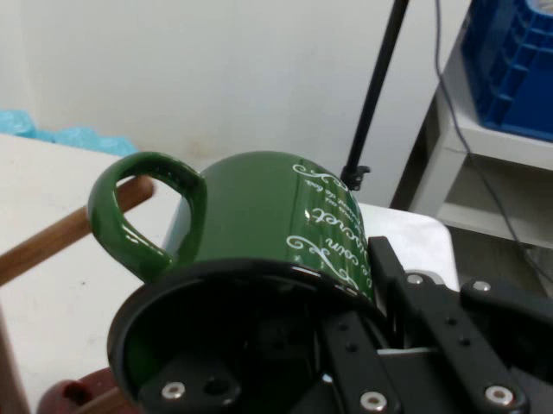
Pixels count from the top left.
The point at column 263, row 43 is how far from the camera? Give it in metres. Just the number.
0.938
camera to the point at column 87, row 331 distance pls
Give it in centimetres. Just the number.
46.5
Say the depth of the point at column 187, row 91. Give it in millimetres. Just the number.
1013
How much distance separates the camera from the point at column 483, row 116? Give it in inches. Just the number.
39.8
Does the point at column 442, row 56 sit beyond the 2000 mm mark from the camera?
no
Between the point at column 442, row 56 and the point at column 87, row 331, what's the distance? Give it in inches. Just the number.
30.0
